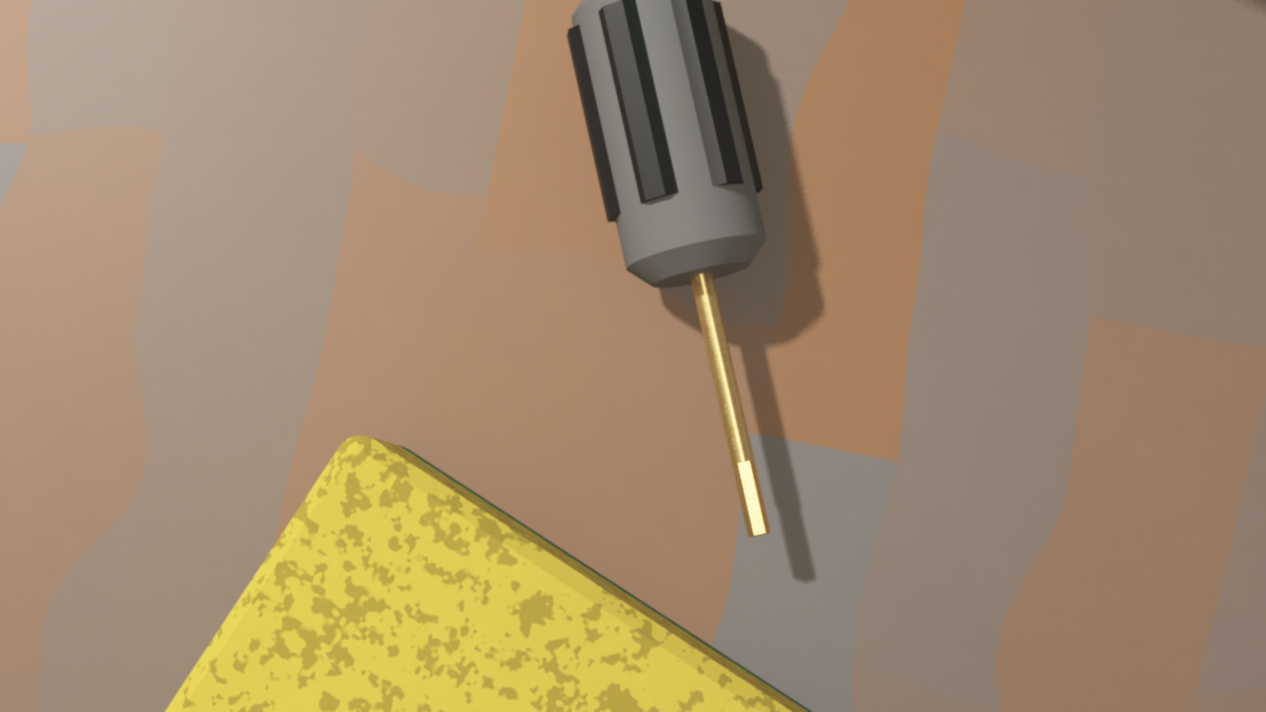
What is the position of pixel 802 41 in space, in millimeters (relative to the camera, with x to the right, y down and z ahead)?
(25, -46, 243)

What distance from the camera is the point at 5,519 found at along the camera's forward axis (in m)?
0.24

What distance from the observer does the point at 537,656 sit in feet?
0.67

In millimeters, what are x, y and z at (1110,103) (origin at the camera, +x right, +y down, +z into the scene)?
(69, -36, 241)

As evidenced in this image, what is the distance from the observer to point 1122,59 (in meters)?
0.24

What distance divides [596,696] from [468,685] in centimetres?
1.6

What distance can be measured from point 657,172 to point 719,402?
32mm

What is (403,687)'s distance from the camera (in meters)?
0.20

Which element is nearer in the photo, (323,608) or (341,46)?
(323,608)

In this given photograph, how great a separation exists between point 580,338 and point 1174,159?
8.9 cm

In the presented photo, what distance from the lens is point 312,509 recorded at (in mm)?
207

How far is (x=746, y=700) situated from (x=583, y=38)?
0.09 m

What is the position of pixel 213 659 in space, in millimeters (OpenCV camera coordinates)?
(-51, 37, 205)

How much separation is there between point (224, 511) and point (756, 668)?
0.08m

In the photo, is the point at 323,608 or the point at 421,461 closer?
the point at 323,608

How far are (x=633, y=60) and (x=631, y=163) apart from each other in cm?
1.4

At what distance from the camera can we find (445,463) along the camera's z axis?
0.24 metres

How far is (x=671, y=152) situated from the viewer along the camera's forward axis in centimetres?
22.1

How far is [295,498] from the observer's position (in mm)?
238

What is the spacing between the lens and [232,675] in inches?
8.05
